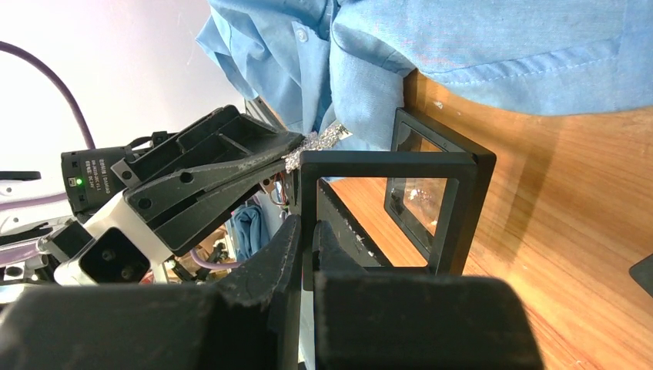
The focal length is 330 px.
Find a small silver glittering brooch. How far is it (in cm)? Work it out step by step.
Pixel: (317, 140)
Opposite edges: (286, 163), (344, 126)
Apparent size = sqrt((344 - 286)^2 + (163 - 126)^2) = 69 px
Actual size: about 4.4 cm
Distance from the camera = focal length * actual size / apparent size = 330 * 4.4 / 69 = 21.0 cm
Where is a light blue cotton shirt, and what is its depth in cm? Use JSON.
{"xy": [477, 46], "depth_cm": 12.3}
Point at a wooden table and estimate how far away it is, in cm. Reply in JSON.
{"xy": [554, 231], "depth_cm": 13.0}
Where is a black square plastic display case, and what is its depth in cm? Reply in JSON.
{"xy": [385, 163], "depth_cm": 12.7}
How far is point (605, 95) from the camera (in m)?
0.10
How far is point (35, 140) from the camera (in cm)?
67.0
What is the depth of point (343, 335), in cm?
3.1
